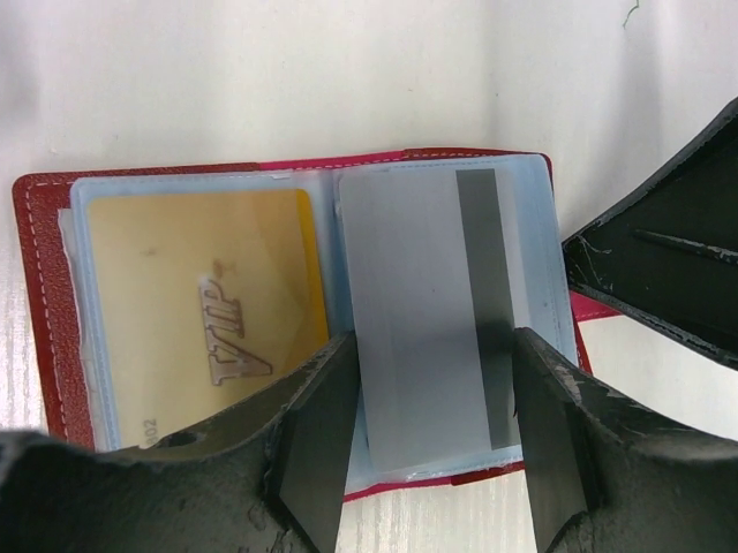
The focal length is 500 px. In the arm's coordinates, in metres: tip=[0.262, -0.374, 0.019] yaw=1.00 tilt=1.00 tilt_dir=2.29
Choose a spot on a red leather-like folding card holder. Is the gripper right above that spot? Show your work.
Red leather-like folding card holder: at (44, 288)
Where the gripper would land: (436, 340)
Gap right in the image ≈ -0.100 m
Gap up in the image ≈ 0.014 m
Image right, in the arm's axes = (cos(yaw), sin(yaw)) = (cos(1.00), sin(1.00)) = (0.540, 0.841)
Image up, in the arm's axes = (-sin(yaw), cos(yaw)) = (-0.841, 0.540)
Move = gap right · image right + gap up · image up = -0.100 · (0.540, 0.841) + 0.014 · (-0.841, 0.540) = (-0.066, -0.077) m
Goal = tip + move = (0.262, -0.374) + (-0.066, -0.077) = (0.196, -0.451) m
Length of the move = √((-0.066)² + (-0.077)²) = 0.101 m
Lined up (within 0.02 m)? 0.101 ≥ 0.02, so no
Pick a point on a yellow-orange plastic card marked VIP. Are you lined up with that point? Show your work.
Yellow-orange plastic card marked VIP: at (200, 288)
Where the gripper would land: (436, 340)
Gap right in the image ≈ -0.064 m
Gap up in the image ≈ 0.015 m
Image right, in the arm's axes = (cos(yaw), sin(yaw)) = (cos(1.00), sin(1.00)) = (0.540, 0.841)
Image up, in the arm's axes = (-sin(yaw), cos(yaw)) = (-0.841, 0.540)
Move = gap right · image right + gap up · image up = -0.064 · (0.540, 0.841) + 0.015 · (-0.841, 0.540) = (-0.047, -0.046) m
Goal = tip + move = (0.262, -0.374) + (-0.047, -0.046) = (0.215, -0.420) m
Length of the move = √((-0.047)² + (-0.046)²) = 0.066 m
Lined up (within 0.02 m)? 0.066 ≥ 0.02, so no
